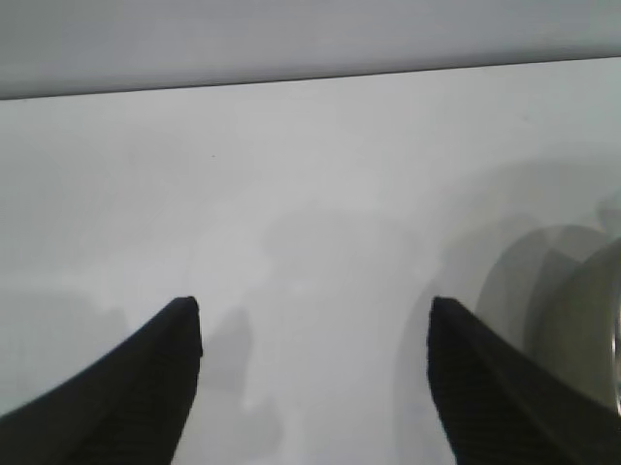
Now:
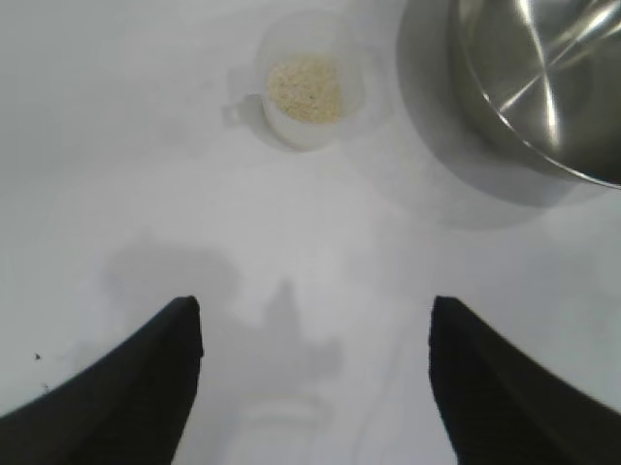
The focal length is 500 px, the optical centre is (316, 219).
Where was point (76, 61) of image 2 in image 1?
out of view
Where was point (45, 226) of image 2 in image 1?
out of view
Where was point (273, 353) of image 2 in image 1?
out of view
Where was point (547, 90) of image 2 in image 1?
out of view
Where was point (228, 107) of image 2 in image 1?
out of view
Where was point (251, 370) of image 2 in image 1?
out of view
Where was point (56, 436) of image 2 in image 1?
on the gripper
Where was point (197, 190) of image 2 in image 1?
out of view
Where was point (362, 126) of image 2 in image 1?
out of view
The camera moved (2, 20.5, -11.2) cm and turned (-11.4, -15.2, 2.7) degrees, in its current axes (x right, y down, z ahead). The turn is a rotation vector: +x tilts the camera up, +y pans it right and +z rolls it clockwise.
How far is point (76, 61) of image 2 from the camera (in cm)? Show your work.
In image 1: out of view, so can't triangulate
Depth by eye ≈ 35.2 cm
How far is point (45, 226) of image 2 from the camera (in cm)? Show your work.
In image 1: out of view, so can't triangulate
Depth by eye ≈ 33.5 cm
